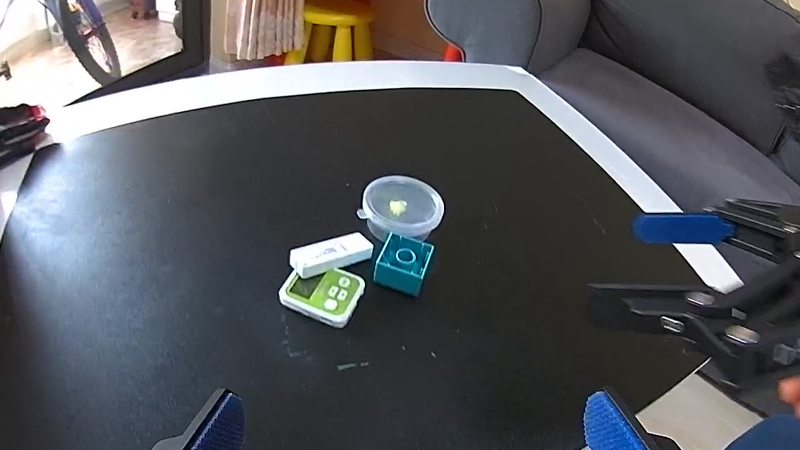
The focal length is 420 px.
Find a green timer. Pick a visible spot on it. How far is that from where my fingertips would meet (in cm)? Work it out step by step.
Where the fingertips would meet: pixel (414, 390), depth ≈ 13.1 cm
Green timer: pixel (328, 299), depth ≈ 25.9 cm
Ahead = object depth − fingertip depth = 25.9 − 13.1 = 12.8 cm
Right of the fingertips ≈ -5.4 cm
Down from the fingertips ≈ -2.3 cm
Distance = √(ahead² + right² + down²) = √(12.8² + (-5.4)² + (-2.3)²) = 14.1 cm
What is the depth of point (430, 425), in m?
0.227
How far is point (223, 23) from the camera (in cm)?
114.8
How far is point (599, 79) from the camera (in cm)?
77.0
